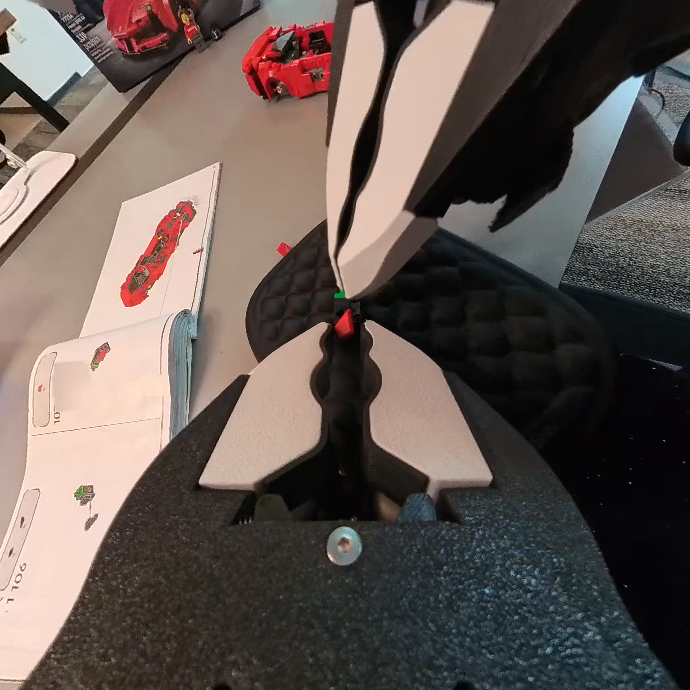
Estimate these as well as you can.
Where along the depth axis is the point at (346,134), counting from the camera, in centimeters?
10.3cm or so.

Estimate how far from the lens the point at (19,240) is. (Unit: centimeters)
I'd say 37.4cm.

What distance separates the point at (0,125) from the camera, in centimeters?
Estimated at 331.6cm.

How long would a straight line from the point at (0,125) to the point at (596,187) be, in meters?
The distance is about 5.703m.

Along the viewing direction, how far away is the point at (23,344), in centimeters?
About 27.7cm.

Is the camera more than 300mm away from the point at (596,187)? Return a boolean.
false

